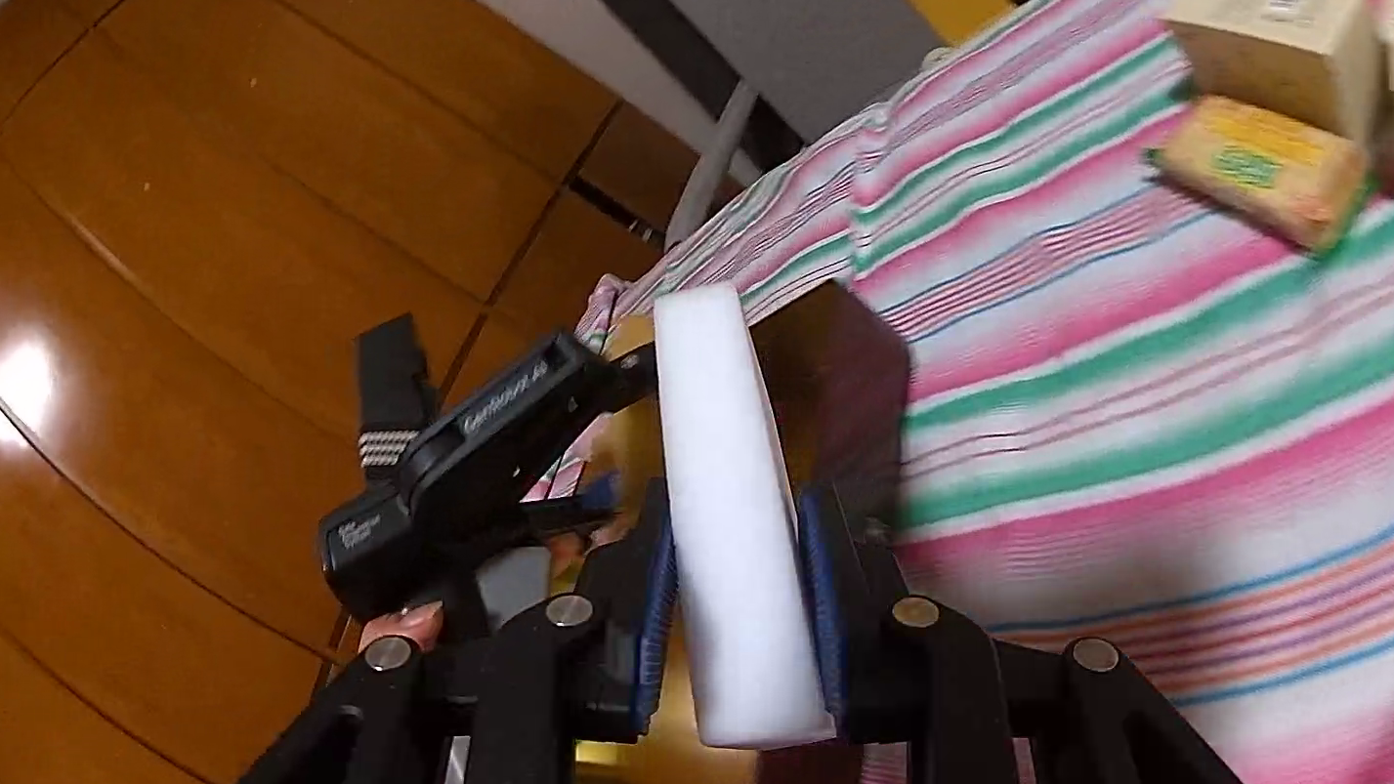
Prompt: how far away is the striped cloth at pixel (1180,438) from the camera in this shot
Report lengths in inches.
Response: 6.1 in.

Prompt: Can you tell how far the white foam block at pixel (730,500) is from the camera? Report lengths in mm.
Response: 107 mm.

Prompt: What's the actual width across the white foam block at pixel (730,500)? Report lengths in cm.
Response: 2.2 cm.

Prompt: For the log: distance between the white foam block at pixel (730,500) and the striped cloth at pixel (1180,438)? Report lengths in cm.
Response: 15.4 cm.

